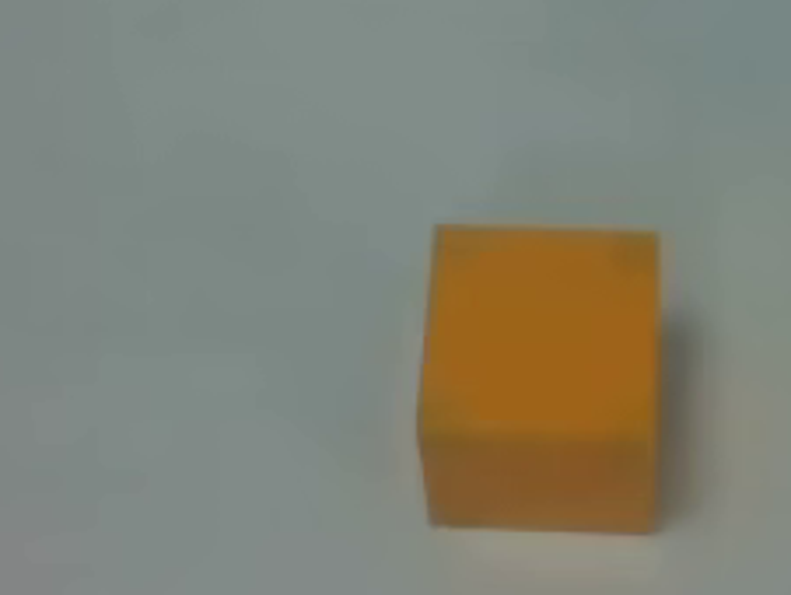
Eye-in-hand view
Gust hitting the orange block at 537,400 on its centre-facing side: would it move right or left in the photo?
right
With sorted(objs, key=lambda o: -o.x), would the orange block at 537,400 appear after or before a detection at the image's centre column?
before
